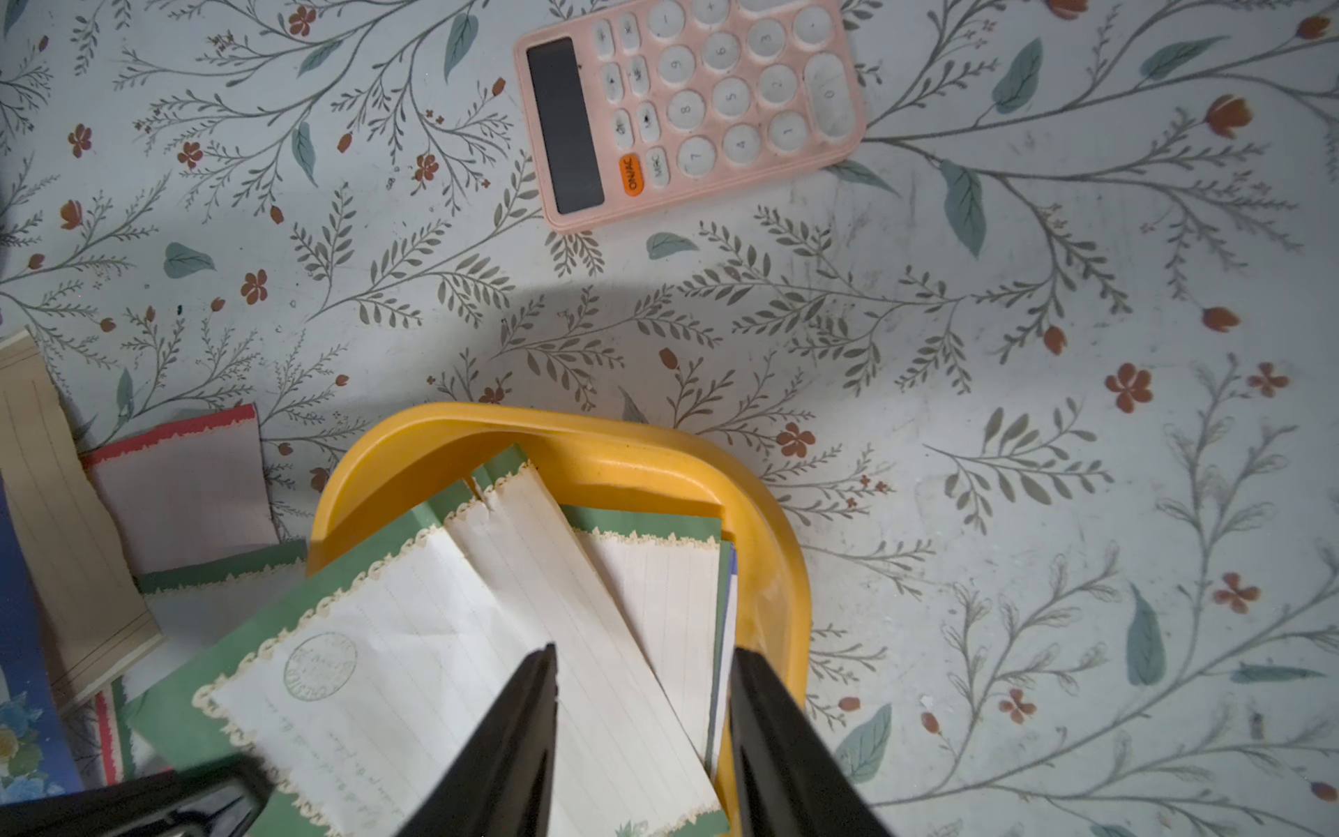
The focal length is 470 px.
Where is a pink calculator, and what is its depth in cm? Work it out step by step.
Location: (685, 100)
Edge pixels: (529, 134), (849, 54)
Size in pixels = sqrt((849 - 529)**2 + (134 - 54)**2) = 330 px
True size ~ 14.0 cm
Depth = focal length * true size / size in pixels = 470 * 14.0 / 330 = 19.9 cm
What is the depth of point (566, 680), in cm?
18.3
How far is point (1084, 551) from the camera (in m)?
0.18
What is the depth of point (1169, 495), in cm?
18.2
